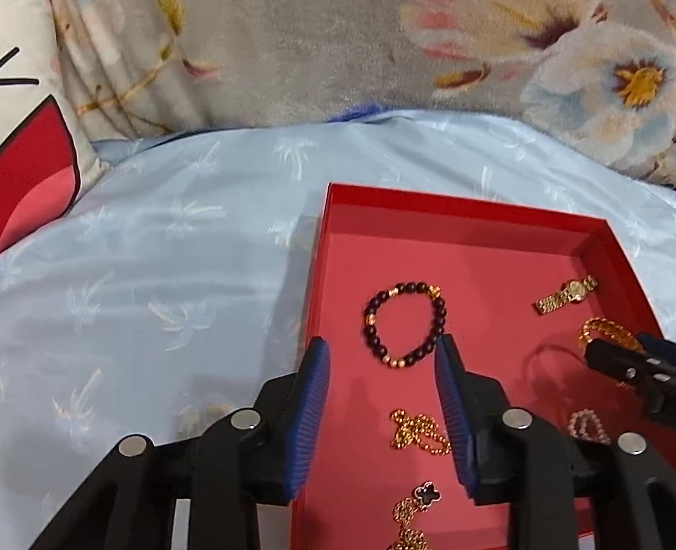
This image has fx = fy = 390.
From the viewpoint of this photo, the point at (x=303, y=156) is 35.1 centimeters away.
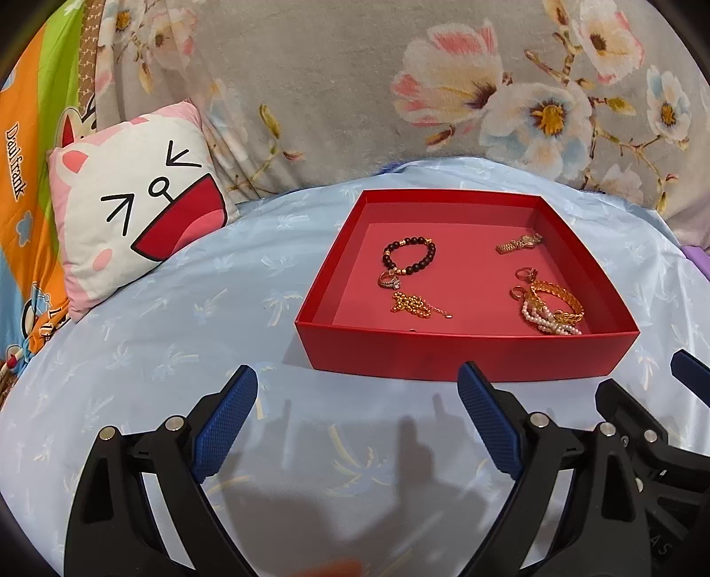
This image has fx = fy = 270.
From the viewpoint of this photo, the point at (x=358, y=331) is 15.3 centimeters away.
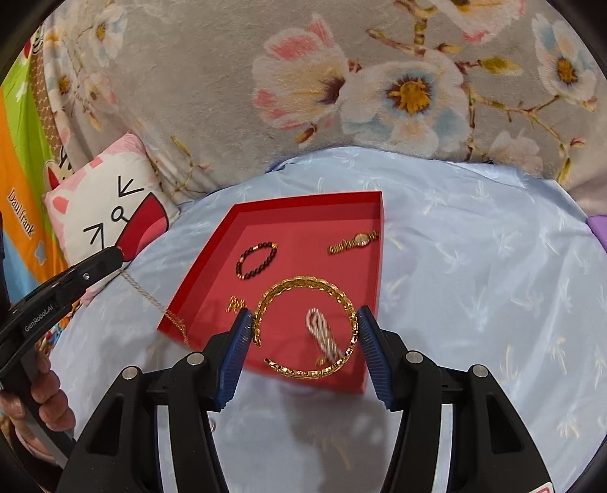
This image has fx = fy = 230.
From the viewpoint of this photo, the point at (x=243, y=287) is 31.4 centimeters away.
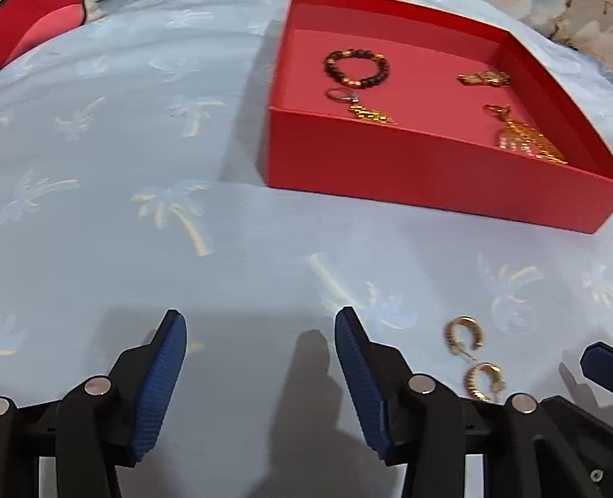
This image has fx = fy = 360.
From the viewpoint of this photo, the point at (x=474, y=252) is 17.7 centimeters away.
